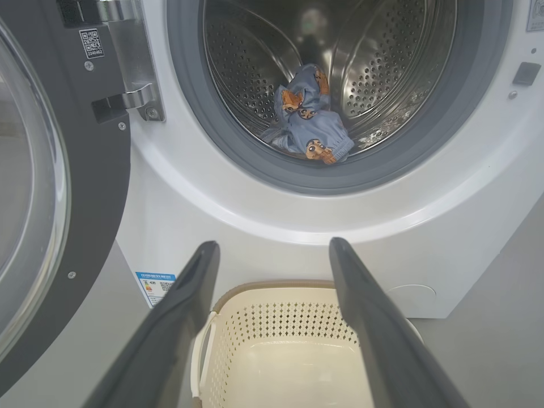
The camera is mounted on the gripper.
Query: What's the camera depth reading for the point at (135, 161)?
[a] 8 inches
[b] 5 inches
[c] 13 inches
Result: c
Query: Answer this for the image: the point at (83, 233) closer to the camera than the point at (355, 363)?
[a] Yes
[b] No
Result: a
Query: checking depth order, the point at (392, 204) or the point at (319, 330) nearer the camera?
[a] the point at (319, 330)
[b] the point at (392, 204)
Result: b
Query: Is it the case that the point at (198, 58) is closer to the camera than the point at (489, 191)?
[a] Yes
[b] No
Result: a
